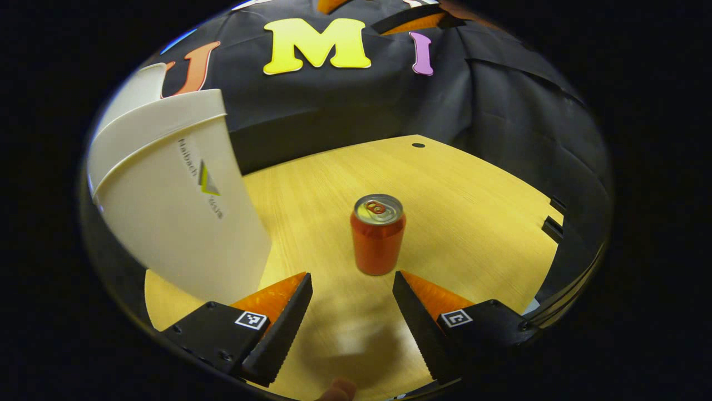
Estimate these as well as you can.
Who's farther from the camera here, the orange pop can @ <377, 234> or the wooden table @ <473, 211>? the wooden table
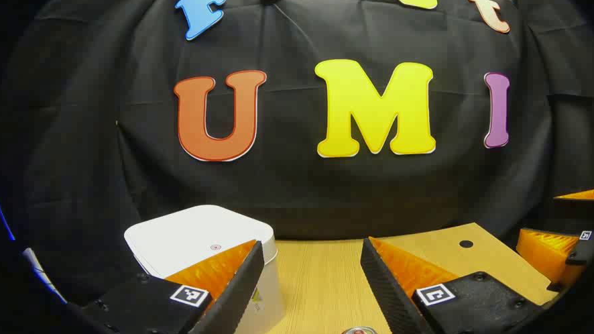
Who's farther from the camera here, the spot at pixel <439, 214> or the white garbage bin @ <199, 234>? the spot at pixel <439, 214>
